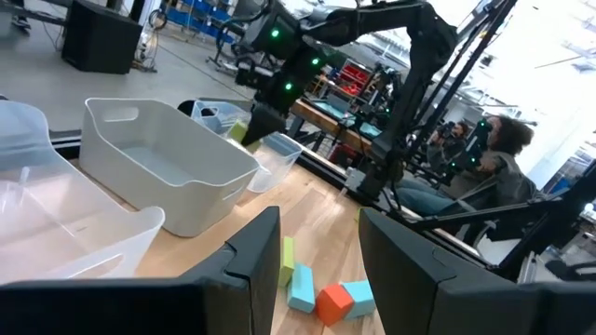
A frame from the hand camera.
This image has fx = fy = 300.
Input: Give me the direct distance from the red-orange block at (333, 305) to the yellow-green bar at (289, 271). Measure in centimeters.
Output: Straight line: 6.2 centimeters.
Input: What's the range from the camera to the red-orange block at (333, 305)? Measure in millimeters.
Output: Around 331 millimeters.
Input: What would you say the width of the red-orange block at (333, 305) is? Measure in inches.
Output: It measures about 1.7 inches.
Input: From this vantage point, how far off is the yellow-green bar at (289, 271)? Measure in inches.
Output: Approximately 13.7 inches.
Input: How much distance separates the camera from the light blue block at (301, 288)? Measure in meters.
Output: Maybe 0.346 meters.
